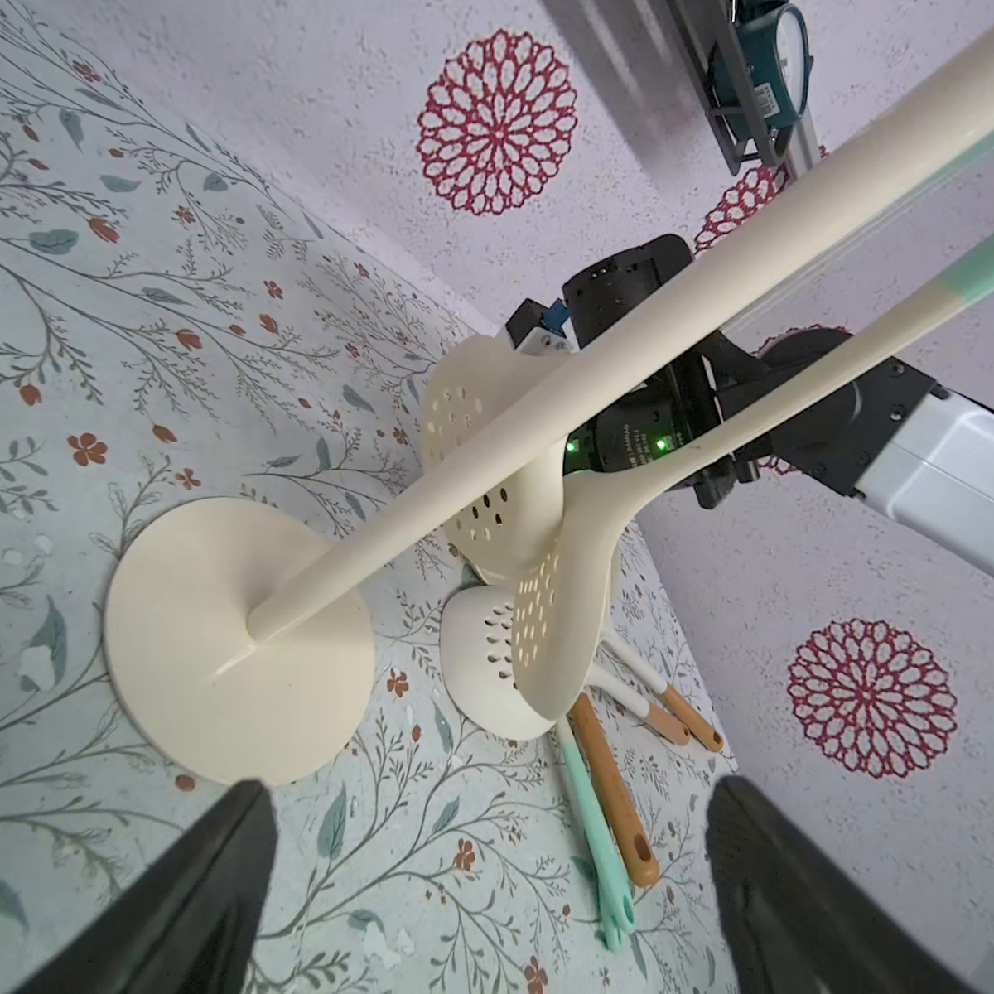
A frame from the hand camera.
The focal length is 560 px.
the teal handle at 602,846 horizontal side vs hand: right
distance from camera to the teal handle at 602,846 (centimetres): 38.5
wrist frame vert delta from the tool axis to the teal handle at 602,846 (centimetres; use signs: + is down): 29.1
